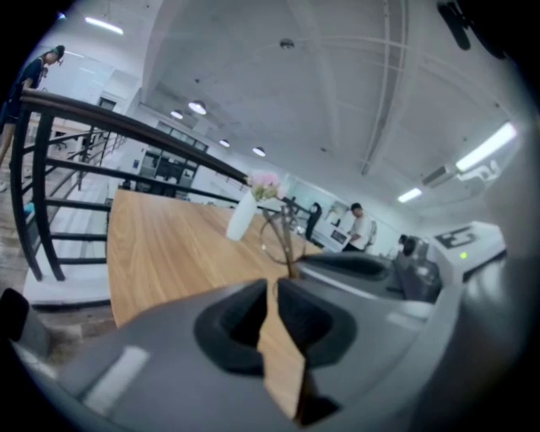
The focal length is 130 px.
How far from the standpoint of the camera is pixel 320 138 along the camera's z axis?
147.68 inches

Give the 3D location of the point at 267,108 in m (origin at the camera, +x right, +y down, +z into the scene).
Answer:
(-0.117, -3.274, 3.197)

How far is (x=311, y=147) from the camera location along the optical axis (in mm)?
4455

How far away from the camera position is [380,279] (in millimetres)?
82

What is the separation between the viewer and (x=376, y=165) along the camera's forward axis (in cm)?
324.5

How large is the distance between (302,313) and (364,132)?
163.45 inches

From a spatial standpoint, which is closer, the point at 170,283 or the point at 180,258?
the point at 170,283

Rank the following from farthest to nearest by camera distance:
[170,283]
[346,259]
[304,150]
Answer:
[304,150], [170,283], [346,259]

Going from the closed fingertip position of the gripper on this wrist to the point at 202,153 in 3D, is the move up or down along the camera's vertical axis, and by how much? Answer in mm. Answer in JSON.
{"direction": "up", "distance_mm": 388}

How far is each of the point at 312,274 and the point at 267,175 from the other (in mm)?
385

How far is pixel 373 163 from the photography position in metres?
3.221

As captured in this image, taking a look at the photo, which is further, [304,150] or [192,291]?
[304,150]

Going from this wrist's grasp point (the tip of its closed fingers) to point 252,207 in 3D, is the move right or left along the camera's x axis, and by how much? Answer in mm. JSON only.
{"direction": "left", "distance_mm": 76}

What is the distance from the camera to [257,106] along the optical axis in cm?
322.4

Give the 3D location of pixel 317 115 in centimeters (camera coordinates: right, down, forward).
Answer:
(125.8, -271.3, 278.6)

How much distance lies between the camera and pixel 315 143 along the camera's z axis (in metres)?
4.109

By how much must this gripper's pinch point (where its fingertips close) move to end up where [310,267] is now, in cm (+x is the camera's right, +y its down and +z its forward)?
(3.0, -0.5, 0.2)

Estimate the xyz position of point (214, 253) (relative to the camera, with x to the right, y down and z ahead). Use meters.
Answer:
(-0.165, 0.112, 0.348)

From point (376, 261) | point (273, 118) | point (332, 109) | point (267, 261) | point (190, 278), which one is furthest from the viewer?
point (273, 118)

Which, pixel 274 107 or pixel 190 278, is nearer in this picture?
pixel 190 278

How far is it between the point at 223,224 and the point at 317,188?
501.8 centimetres

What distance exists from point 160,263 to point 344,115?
3922 millimetres

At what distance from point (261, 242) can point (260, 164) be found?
18.837 feet

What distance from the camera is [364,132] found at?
251.8 centimetres

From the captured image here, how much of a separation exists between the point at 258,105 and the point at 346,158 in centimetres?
352.3

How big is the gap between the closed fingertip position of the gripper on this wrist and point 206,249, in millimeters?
311

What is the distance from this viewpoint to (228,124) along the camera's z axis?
4.700 meters
